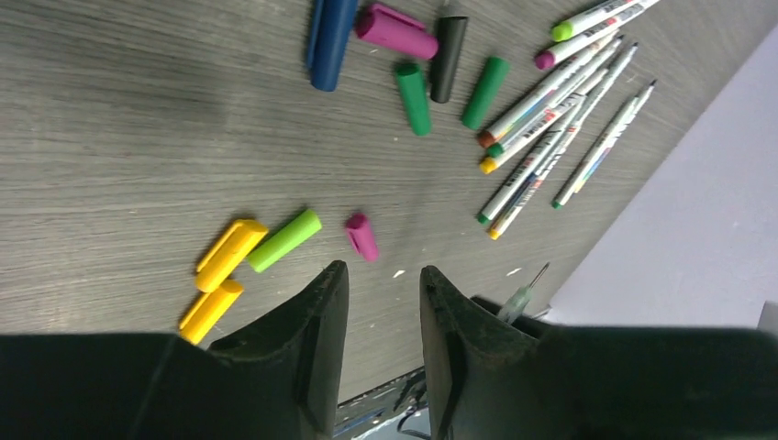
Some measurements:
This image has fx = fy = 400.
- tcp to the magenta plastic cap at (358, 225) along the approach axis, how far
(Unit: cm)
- 6.6 centimetres.
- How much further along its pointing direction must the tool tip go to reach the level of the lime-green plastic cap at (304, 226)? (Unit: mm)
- 47 millimetres.
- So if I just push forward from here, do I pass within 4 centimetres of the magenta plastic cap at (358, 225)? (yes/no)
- No.
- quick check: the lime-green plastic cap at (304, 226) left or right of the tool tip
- Left.
